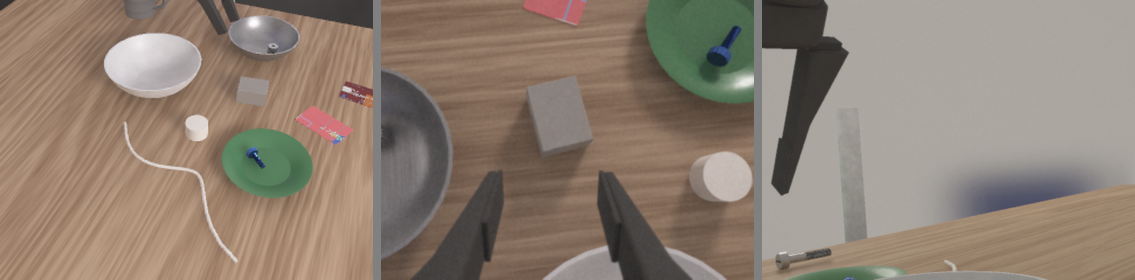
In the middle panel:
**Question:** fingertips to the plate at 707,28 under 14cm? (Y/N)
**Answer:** N

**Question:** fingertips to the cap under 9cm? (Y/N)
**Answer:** N

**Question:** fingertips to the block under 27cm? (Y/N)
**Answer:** Y

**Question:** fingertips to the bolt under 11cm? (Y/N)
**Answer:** N

